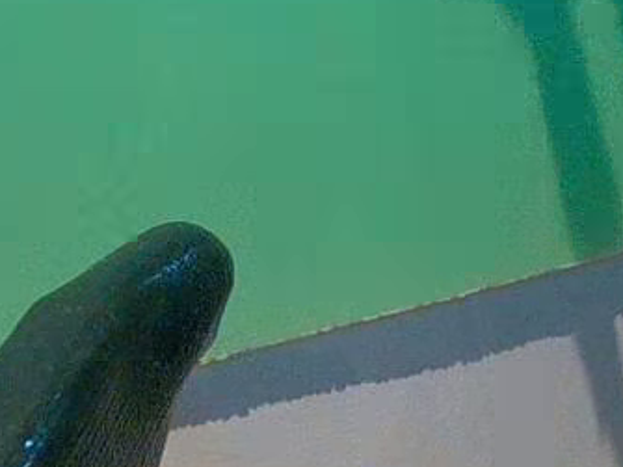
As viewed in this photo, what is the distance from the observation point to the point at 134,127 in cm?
22.6

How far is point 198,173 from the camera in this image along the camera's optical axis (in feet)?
0.78

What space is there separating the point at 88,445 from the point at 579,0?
0.24m

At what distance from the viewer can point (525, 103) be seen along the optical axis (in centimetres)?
26.3

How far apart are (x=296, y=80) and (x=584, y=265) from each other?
0.521 ft

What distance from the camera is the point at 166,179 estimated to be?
0.773 feet

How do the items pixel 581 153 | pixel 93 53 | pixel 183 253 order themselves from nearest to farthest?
pixel 183 253 < pixel 93 53 < pixel 581 153

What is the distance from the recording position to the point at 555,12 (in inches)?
9.85

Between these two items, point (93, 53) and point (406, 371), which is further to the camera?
point (406, 371)

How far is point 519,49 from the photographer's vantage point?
25.3 centimetres

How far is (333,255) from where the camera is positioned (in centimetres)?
26.6

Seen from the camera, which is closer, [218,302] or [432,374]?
[218,302]

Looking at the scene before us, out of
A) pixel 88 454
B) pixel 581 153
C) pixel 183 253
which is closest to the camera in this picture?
pixel 88 454

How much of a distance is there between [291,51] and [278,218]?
55 millimetres

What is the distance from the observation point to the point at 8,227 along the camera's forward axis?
229 mm

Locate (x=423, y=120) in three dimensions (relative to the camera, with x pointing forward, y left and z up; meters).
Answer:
(0.254, -0.038, 0.039)

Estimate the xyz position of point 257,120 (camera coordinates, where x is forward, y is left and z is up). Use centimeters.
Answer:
(23.6, 1.6, 3.5)

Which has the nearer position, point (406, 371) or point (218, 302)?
point (218, 302)

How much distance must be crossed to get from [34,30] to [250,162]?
0.235 ft

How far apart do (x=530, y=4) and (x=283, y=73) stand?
0.09 metres

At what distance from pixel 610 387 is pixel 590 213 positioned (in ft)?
0.36

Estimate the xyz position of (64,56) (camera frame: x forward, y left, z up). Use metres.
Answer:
(0.212, 0.067, 0.049)

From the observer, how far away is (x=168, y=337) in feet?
0.28
